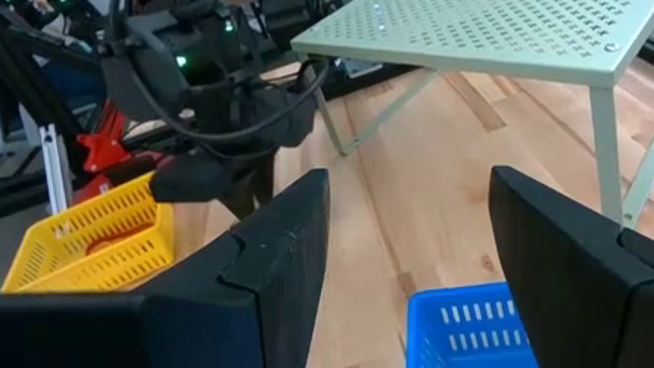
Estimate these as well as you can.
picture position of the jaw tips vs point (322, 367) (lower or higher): Higher.
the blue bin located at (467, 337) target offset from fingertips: Right 5 cm; down 19 cm; forward 15 cm.
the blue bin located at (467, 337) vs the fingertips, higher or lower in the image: Lower.
